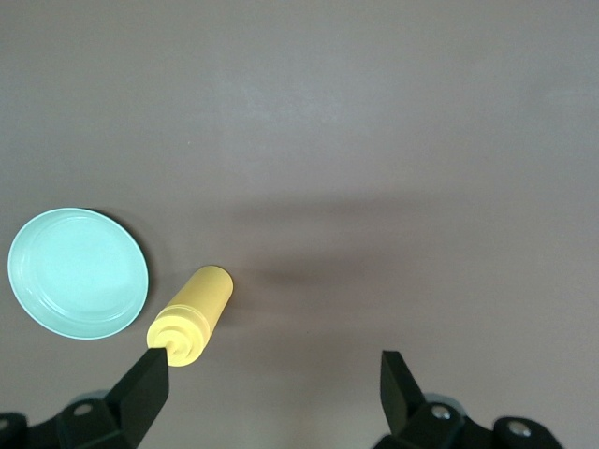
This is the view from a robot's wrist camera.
**The surface at (x=190, y=349) closer than the surface at (x=116, y=319)? Reply YES or NO.**
YES

**How far back from the lens is the surface at (x=574, y=395)?**
approximately 23.1 inches

**is the surface at (x=254, y=146) closer than 10 inches to the camera
Reply YES or NO.**
NO

**Estimate the true distance between the surface at (x=254, y=146) and the surface at (x=171, y=153).**
approximately 4.6 inches

**Please report the distance between the lens and the surface at (x=497, y=215).**
approximately 20.6 inches

**How far away does the surface at (x=171, y=153) sit from the point where this was shot?**
approximately 19.9 inches

**Distance between the surface at (x=190, y=349) and the surface at (x=497, y=215) please**
approximately 17.8 inches

